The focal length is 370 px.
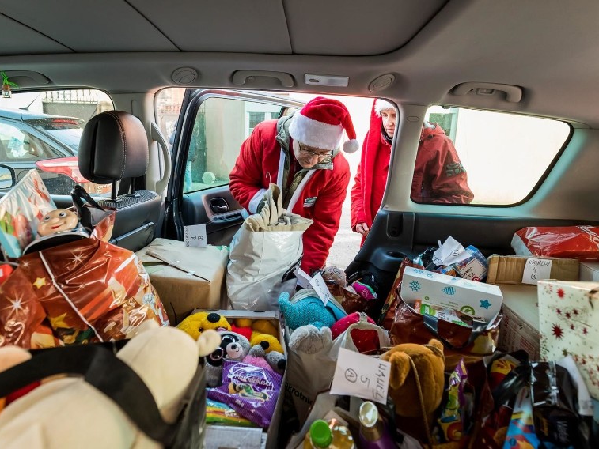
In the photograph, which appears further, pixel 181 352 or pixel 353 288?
pixel 353 288

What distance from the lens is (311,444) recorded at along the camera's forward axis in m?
0.92

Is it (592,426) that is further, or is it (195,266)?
(195,266)

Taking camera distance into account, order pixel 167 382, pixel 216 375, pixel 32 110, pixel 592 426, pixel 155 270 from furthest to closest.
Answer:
pixel 32 110 → pixel 155 270 → pixel 216 375 → pixel 592 426 → pixel 167 382

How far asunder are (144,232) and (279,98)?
6.06ft

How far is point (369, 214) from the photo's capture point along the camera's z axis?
2652mm

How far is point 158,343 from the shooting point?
24.6 inches

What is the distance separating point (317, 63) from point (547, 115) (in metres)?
1.44

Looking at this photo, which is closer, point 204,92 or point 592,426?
point 592,426

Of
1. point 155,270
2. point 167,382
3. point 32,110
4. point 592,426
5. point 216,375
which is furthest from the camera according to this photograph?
point 32,110

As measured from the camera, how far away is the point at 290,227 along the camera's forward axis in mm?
1862

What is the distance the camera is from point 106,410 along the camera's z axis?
516mm

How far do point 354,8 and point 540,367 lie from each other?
1.27 metres

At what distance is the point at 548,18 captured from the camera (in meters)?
1.23

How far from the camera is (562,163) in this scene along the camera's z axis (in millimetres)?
2352

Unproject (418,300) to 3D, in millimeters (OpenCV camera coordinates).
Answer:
(468, 302, 1467)

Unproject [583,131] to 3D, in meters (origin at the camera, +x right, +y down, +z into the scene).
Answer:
(1.72, -0.56, 2.28)

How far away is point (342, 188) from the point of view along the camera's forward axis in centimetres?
244

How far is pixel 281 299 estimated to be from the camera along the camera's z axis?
172cm

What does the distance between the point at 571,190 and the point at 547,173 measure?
0.19 metres

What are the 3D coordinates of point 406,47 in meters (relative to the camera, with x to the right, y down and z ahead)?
(0.46, -0.77, 1.62)

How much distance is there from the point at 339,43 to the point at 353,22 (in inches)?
8.2

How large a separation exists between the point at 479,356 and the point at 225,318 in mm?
1004
